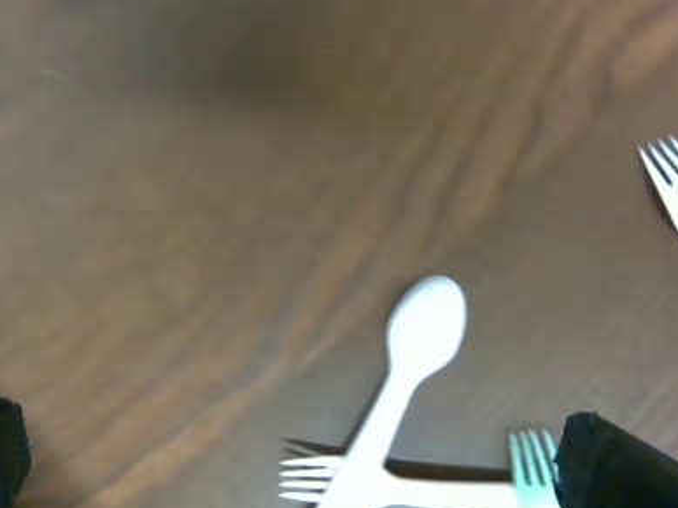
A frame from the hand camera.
Q1. what is distance of the surface at (x=156, y=265) to the camera
(A) 93 mm
(B) 320 mm
(C) 173 mm
(D) 50 mm
A1. B

Q2. The surface at (x=298, y=225) is how far from the camera?
(A) 1343 mm
(B) 314 mm
(C) 649 mm
A2. B

Q3. Depth of the surface at (x=20, y=232) from the viewer?
(A) 211 mm
(B) 329 mm
A3. B

Q4. How far is the surface at (x=493, y=235) from where the picture was taken?
(A) 1812 mm
(B) 999 mm
(C) 304 mm
(D) 551 mm
A4. C

Q5. How far from the camera would you say the surface at (x=256, y=88) is?
(A) 105 mm
(B) 184 mm
(C) 565 mm
(D) 323 mm
A5. D

